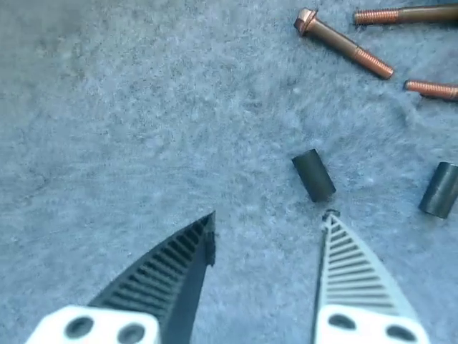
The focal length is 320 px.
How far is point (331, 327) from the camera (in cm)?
7.5
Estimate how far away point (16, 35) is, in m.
0.277
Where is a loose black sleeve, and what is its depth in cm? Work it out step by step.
Location: (313, 175)
Endpoints: (302, 183), (326, 170)
Apparent size = √((326 - 302)² + (183 - 170)²) = 27 px
Actual size ≈ 1.8 cm
Depth = focal length · actual size / apparent size = 320 · 1.8 / 27 = 21.3 cm
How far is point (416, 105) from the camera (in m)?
0.218
